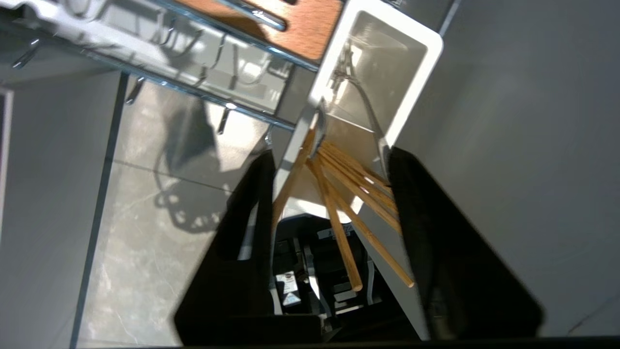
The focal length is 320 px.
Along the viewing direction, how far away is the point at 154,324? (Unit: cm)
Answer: 102.6 cm
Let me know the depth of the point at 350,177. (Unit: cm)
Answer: 26.3 cm
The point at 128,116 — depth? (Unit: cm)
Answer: 75.9 cm
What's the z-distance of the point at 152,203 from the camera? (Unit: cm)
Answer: 86.0 cm
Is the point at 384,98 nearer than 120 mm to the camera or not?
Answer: no
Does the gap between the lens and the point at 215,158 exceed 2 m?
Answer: no
